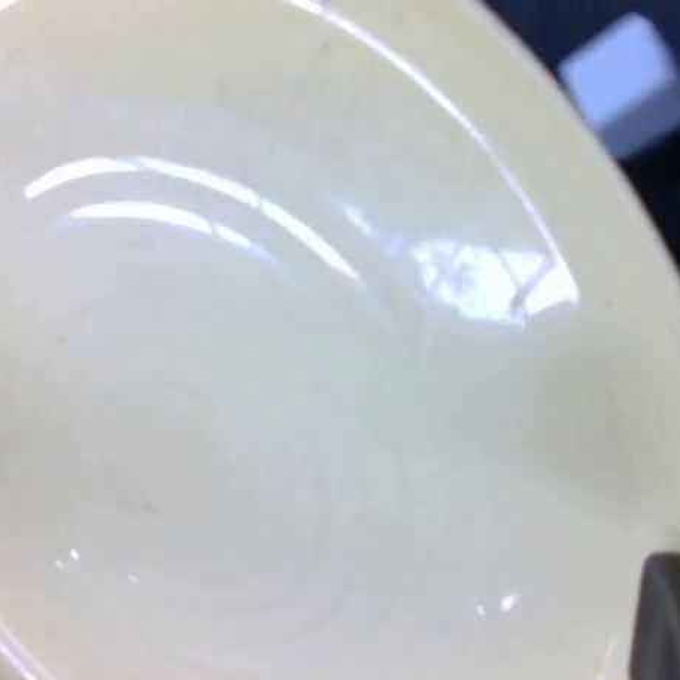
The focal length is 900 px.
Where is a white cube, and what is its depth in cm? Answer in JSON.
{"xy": [628, 88], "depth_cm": 34.1}
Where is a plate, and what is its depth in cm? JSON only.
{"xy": [306, 190], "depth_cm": 14.7}
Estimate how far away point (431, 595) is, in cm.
15.1
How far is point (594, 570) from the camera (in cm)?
13.7
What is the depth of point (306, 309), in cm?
15.2
